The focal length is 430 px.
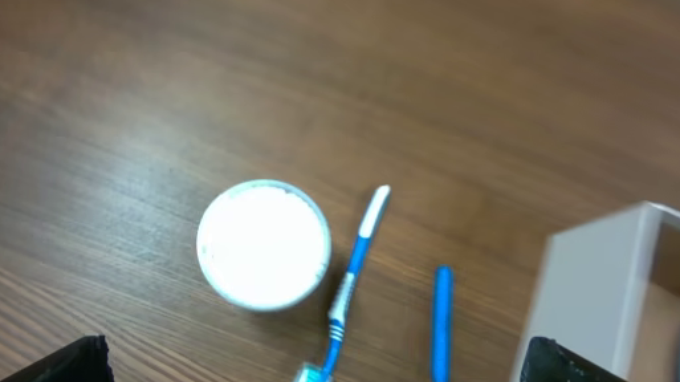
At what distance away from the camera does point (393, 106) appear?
0.40 meters

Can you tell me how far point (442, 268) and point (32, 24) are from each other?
1.360 ft

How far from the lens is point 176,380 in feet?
0.98

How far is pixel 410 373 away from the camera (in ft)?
1.07

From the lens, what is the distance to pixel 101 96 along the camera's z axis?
0.36 m

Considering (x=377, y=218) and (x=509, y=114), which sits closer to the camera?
(x=377, y=218)

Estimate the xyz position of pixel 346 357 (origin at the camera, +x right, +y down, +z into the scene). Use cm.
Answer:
(0.5, 12.7, 32.3)

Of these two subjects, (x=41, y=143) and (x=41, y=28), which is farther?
(x=41, y=28)

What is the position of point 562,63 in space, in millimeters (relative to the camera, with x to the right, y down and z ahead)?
(221, -127, 441)

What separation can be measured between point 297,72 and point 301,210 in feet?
0.56

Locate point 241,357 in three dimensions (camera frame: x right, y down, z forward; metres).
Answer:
(-0.073, 0.124, 0.312)

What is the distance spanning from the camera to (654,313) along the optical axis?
0.37m

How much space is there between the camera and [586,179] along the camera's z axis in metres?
0.40

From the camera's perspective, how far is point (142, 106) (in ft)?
1.19

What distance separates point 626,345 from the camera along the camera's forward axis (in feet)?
0.82

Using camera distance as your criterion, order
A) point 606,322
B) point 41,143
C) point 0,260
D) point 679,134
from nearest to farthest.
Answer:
point 606,322 < point 0,260 < point 41,143 < point 679,134

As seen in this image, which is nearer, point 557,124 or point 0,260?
point 0,260

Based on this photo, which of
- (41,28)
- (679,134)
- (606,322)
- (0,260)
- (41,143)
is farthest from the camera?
(679,134)

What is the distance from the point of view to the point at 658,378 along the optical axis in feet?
1.15

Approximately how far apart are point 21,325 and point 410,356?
28.9cm

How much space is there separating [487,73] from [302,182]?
21.2 centimetres

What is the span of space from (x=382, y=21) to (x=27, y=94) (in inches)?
12.80

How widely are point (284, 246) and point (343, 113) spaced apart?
0.17m
